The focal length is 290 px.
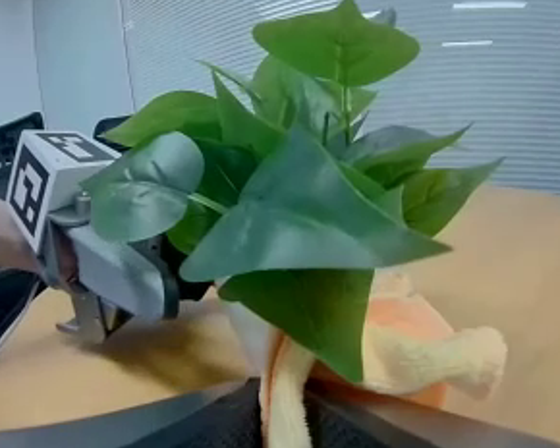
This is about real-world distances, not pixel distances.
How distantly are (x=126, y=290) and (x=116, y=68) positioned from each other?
5.255 ft

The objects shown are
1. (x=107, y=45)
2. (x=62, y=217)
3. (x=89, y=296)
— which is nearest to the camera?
(x=62, y=217)

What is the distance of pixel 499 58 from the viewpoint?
2.237 feet

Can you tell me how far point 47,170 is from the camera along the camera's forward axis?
162mm

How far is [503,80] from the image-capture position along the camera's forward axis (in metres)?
0.697

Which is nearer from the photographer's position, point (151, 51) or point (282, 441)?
point (282, 441)

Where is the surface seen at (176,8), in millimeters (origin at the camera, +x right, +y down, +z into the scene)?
(-441, -927, 1060)

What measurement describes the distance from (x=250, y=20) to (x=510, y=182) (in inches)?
41.50

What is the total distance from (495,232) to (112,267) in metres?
0.469

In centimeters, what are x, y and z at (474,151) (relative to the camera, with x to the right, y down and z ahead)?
(60.1, -22.9, 79.8)

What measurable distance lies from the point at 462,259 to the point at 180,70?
1.262m

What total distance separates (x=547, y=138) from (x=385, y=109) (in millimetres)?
518

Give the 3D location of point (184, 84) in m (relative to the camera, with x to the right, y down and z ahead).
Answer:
(-0.407, -0.601, 1.154)

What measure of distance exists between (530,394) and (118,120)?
1426 mm

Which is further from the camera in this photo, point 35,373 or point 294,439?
point 35,373

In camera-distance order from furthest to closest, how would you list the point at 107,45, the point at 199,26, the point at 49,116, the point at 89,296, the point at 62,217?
the point at 49,116 > the point at 107,45 > the point at 199,26 > the point at 89,296 > the point at 62,217

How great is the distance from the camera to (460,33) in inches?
27.92

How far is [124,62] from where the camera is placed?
1.256 meters

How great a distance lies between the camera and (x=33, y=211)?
171 mm

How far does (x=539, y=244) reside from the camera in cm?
31.9

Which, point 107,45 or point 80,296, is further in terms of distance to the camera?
point 107,45

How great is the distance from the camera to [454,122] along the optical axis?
0.799 metres

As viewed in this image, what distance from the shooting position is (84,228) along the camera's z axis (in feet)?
0.544
